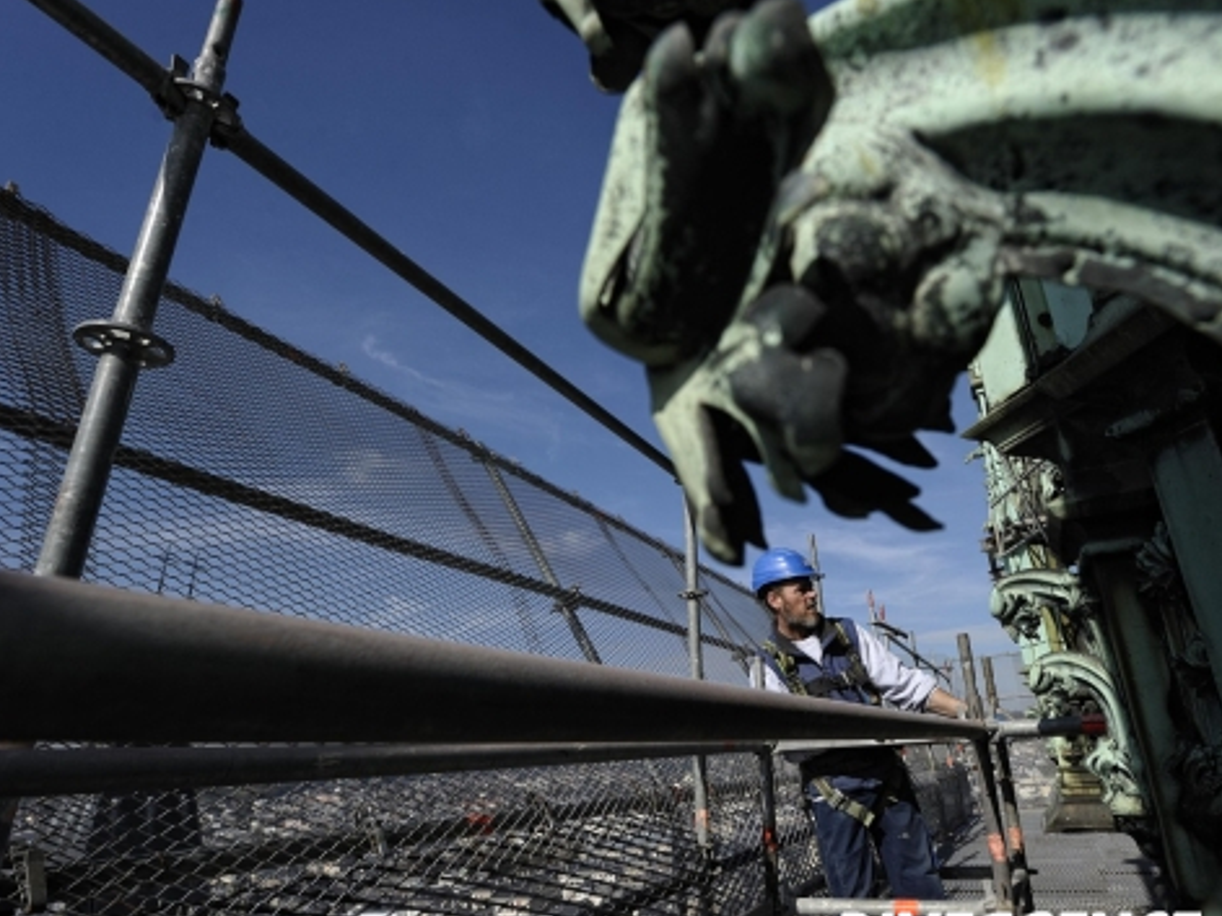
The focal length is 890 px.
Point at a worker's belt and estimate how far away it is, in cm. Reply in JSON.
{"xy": [857, 769], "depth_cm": 296.6}
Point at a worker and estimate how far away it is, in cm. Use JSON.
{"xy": [849, 774], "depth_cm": 296.8}
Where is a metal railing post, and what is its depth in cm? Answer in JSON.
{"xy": [543, 564], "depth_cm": 357.5}
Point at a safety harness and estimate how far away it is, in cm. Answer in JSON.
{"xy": [823, 691], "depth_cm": 305.3}
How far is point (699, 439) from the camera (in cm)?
98.2
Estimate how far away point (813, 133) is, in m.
0.966
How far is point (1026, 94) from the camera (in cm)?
93.0
